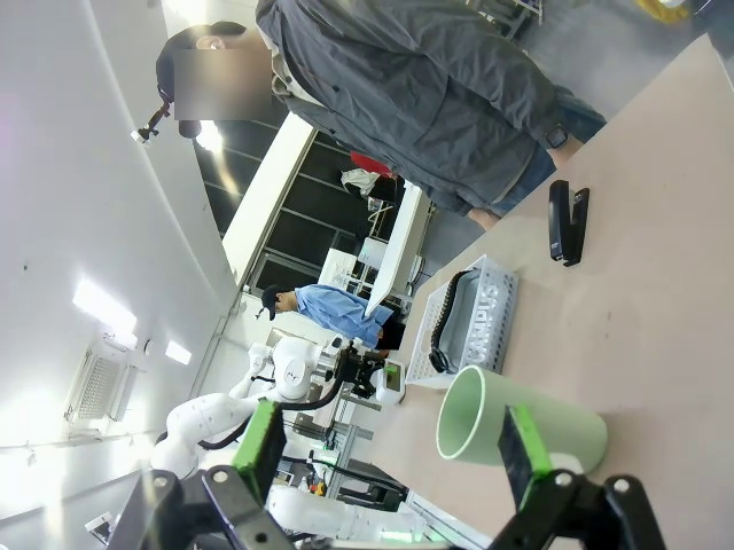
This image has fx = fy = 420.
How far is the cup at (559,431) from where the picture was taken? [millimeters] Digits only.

329

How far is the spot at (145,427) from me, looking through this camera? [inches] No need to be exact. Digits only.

145

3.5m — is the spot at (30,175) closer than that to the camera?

yes

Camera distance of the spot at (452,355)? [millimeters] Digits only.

648

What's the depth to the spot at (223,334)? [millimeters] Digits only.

5450

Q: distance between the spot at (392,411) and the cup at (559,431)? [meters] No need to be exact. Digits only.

0.86

